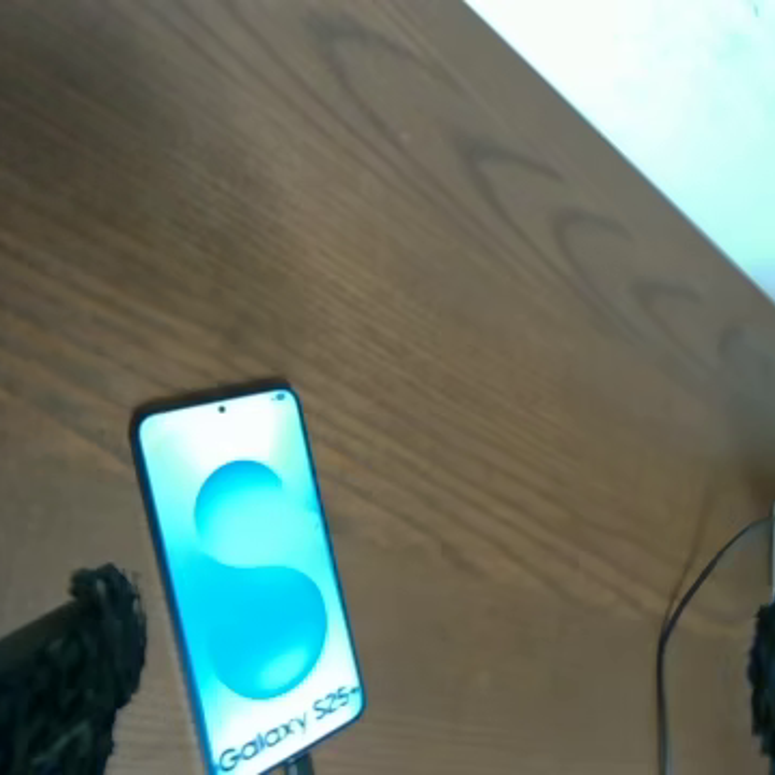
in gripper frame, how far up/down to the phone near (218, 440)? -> down: 7.7 centimetres
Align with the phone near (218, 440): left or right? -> left
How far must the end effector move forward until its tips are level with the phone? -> about 18.4 centimetres
